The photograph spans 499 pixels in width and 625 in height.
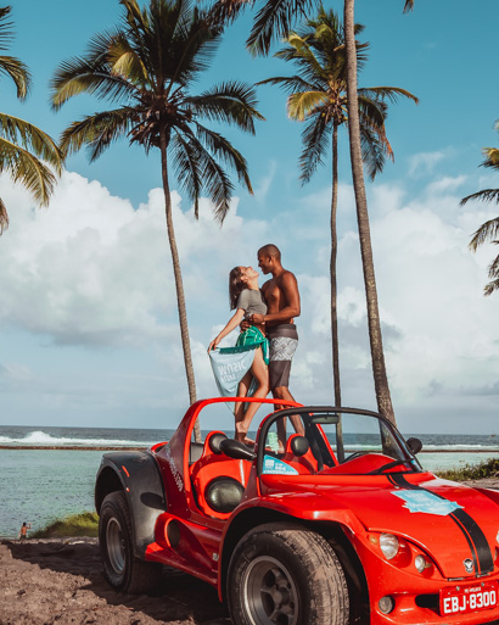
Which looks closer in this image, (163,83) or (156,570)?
(156,570)

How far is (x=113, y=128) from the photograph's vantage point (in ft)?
63.3

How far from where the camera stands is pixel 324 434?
5352 mm

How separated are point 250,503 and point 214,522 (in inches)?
29.5

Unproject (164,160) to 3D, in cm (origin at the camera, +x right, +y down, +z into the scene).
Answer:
(-221, -400, 1930)

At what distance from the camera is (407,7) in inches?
551

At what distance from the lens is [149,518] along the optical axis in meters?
5.80

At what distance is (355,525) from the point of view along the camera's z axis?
4.08m

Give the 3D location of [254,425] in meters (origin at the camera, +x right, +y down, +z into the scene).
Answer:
(0.05, 1.03, 6.90)

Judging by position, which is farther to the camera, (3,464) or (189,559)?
(3,464)

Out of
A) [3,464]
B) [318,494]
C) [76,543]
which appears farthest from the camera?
[3,464]

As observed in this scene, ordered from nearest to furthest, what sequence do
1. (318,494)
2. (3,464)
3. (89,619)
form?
(318,494) < (89,619) < (3,464)

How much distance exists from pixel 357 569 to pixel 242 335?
141 inches

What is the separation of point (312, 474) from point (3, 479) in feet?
87.4

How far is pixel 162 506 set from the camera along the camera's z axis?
584 cm

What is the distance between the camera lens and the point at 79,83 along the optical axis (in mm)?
18579

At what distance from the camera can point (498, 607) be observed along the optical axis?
170 inches

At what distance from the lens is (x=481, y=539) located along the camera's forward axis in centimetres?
426

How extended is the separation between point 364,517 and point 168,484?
2.17 metres

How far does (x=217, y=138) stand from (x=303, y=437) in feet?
51.8

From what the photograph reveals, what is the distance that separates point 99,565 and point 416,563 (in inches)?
177

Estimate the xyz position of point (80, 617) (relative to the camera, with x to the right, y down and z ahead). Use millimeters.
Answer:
(-1179, 2120, 5394)

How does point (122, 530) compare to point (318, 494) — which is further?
point (122, 530)
